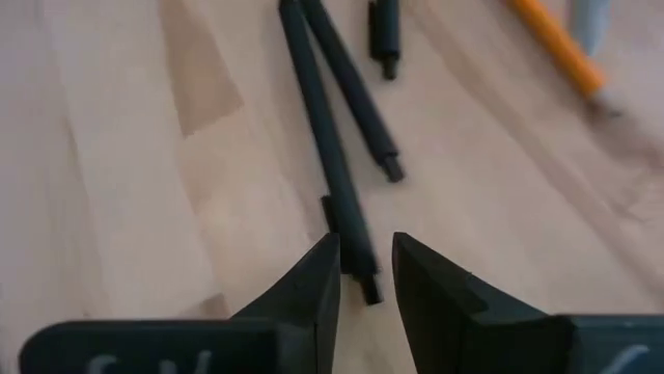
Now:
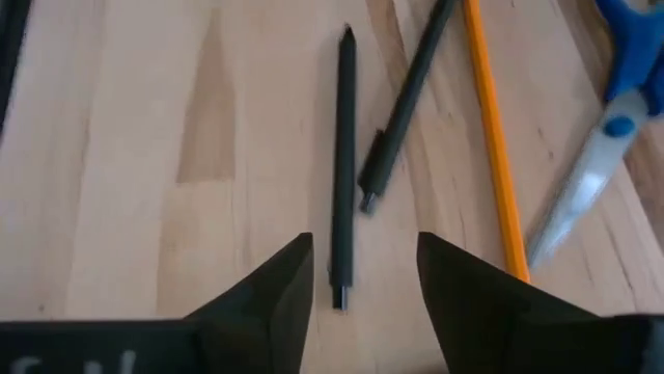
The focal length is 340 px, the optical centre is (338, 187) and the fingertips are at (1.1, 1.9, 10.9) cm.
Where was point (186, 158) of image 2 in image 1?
[184, 109]
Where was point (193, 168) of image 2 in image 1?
[196, 115]
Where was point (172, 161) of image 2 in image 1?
[171, 118]
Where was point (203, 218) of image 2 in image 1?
[228, 156]
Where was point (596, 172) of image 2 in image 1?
out of view
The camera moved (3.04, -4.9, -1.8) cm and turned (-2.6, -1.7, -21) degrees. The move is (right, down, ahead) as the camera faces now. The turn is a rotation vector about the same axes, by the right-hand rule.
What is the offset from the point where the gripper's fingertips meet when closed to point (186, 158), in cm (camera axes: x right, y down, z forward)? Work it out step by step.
Match in image 1: (184, 109)
Lens distortion: small
Without the rotation = (184, 109) rotated by (2.6, 1.7, 21) degrees = (234, 45)
Shift in y = 45 - 158 = -113 px
Pixels from centre = 45 - 187 = -142 px
Depth = (focal length * move down - pixels from centre * move ahead) / shift = (340 * (-4.9) - (-142) * (-1.8)) / (-113) = (-1666 - 255.6) / (-113) = -1921.6 / (-113) = 17.0 cm
Right of the camera = (x - centre x) * depth / focal length = (186 - 338) * 17.0 / 340 = -7.6 cm
Down from the camera = (y - centre y) * depth / focal length = (158 - 187) * 17.0 / 340 = -1.4 cm
From the fingertips = (right, down, depth) - fingertips = (-7.6, -1.4, 17.0) - (1.1, 1.9, 10.9) = (-8.7, -3.3, 6.1) cm
Is that point where the fingertips would close? no
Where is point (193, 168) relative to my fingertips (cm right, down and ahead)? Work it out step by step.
Match in image 1: (196, 115)
Lens distortion: small
Without the rotation = (196, 115) rotated by (2.6, 1.7, 21) degrees = (244, 55)
Shift in y = 55 - 168 = -113 px
Pixels from centre = 55 - 187 = -132 px
Depth = (focal length * move down - pixels from centre * move ahead) / shift = (340 * (-4.9) - (-132) * (-1.8)) / (-113) = (-1666 - 237.6) / (-113) = -1903.6 / (-113) = 16.8 cm
Right of the camera = (x - centre x) * depth / focal length = (193 - 338) * 16.8 / 340 = -7.2 cm
Down from the camera = (y - centre y) * depth / focal length = (168 - 187) * 16.8 / 340 = -0.9 cm
From the fingertips = (right, down, depth) - fingertips = (-7.2, -0.9, 16.8) - (1.1, 1.9, 10.9) = (-8.3, -2.8, 5.9) cm
Is that point where the fingertips would close? no
